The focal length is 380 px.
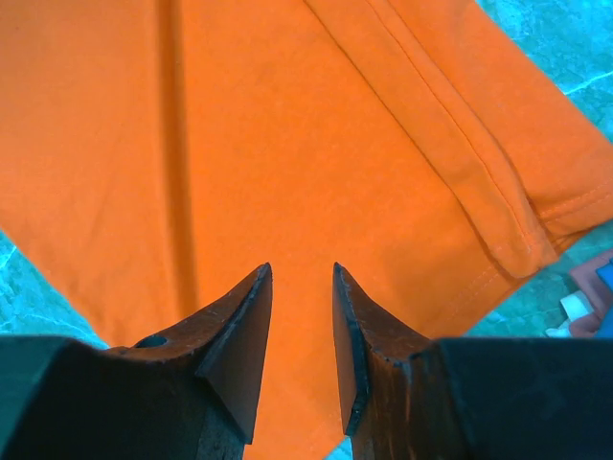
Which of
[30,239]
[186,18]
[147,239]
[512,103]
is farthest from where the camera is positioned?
[30,239]

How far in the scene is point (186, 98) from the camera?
249mm

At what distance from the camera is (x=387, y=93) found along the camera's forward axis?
222mm

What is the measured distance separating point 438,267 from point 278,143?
0.413 ft

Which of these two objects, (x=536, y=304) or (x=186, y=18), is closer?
(x=536, y=304)

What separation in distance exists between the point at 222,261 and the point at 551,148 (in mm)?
210

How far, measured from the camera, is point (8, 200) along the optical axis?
289 mm

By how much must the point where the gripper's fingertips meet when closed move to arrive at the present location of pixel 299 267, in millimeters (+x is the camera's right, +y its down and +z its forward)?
(-4, 8, 98)

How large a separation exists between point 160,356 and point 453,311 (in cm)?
20.3

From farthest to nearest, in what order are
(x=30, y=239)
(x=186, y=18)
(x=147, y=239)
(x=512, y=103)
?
(x=30, y=239), (x=147, y=239), (x=186, y=18), (x=512, y=103)

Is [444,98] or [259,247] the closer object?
[444,98]

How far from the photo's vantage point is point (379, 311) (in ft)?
0.321

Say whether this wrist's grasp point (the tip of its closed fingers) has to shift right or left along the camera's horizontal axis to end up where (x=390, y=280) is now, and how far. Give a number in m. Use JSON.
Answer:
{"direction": "right", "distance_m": 0.053}

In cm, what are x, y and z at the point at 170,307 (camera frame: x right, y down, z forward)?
(-10.3, 5.7, 26.9)

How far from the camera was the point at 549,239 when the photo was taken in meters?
0.212

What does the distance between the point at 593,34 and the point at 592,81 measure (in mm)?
24

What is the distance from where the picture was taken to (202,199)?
0.838 feet

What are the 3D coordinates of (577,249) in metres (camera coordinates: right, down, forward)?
(0.151, 0.012, 0.214)

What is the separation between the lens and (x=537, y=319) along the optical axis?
22.2cm

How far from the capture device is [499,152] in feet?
0.663

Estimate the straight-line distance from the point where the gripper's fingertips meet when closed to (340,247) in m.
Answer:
0.093

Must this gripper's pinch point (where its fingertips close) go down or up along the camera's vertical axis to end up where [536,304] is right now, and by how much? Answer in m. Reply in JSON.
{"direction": "down", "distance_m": 0.027}

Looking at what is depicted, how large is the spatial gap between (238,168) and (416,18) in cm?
13.9

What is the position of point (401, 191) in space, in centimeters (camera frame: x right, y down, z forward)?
(5.3, -2.2, 22.8)

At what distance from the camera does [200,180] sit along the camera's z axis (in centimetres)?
25.4

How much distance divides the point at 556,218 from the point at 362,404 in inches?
7.51

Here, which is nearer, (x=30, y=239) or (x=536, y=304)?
(x=536, y=304)
